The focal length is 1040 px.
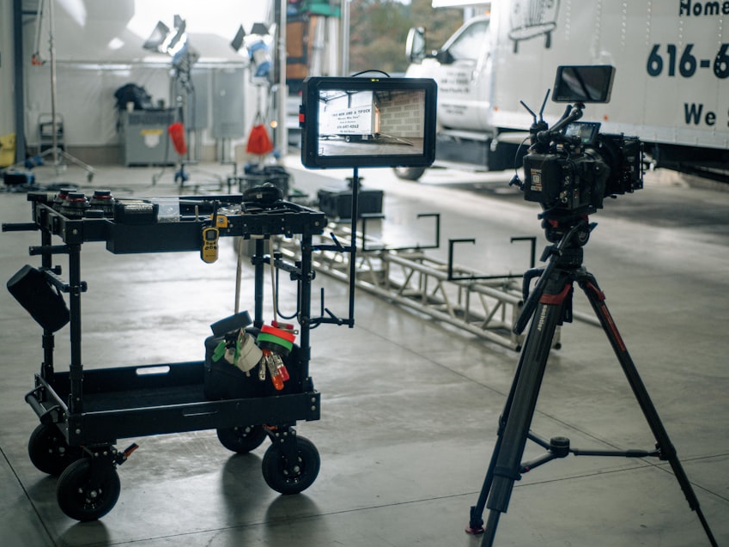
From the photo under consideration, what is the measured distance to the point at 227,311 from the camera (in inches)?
319

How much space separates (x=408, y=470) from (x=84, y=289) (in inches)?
67.6

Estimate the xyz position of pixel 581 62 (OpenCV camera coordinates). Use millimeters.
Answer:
(2689, -2614, 12859)

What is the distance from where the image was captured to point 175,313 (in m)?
7.96

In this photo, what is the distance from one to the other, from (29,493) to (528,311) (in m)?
2.31

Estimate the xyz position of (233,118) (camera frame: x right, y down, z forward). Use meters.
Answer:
(-2.49, -2.93, 19.79)

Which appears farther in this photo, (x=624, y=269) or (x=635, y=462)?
(x=624, y=269)

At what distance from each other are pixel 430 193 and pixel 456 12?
1733 cm

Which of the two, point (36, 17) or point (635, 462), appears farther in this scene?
point (36, 17)

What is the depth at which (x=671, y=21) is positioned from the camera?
11.3 m

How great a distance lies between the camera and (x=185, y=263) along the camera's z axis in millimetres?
10003

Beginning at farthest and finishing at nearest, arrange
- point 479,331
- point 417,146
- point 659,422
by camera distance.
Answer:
point 479,331 > point 417,146 > point 659,422

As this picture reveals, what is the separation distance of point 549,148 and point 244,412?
170cm

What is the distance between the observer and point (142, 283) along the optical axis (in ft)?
29.7

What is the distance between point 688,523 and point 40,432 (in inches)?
113

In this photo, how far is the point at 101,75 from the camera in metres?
19.1

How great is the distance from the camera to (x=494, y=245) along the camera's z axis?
37.4 feet

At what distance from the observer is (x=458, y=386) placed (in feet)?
20.7

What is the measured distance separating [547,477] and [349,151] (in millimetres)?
1775

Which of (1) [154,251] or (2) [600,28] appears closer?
(1) [154,251]

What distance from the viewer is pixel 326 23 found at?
2392 cm

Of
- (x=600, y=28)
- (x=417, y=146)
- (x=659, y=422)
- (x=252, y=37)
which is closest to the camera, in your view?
(x=659, y=422)

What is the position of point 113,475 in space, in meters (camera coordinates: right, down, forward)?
(-1.03, 0.83, 4.28)
